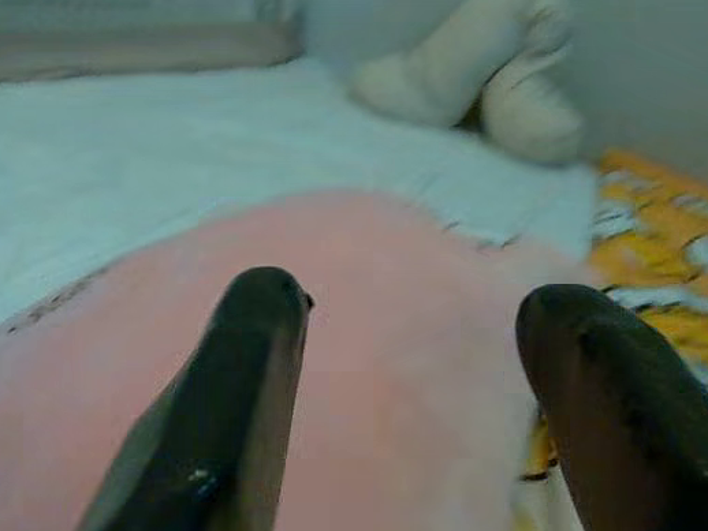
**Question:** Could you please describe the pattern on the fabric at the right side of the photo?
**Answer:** It has a mottled pattern of orange-yellow and white patches with some dark marks.

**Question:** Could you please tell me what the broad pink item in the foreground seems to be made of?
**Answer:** It seems to be made of soft fabric.

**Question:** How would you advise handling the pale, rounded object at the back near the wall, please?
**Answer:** Grip it gently around its middle.

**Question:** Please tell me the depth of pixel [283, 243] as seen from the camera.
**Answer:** That's 27.5 centimetres.

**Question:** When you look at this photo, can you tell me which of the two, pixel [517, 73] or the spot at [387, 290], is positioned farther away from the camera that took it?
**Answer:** That's pixel [517, 73].

